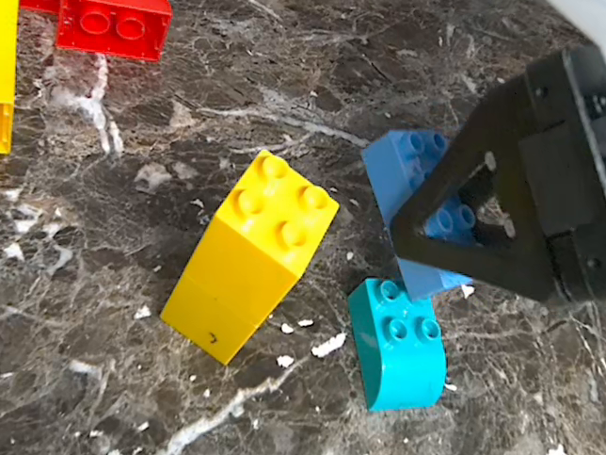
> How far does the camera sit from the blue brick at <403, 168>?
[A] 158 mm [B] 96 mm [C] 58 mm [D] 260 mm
[D]
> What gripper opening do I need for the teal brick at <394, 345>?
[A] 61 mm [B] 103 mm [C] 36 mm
[C]
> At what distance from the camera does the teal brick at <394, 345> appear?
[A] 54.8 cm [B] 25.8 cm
[B]
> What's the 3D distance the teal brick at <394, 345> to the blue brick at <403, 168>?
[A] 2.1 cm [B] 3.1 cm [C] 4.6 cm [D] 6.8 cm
[D]
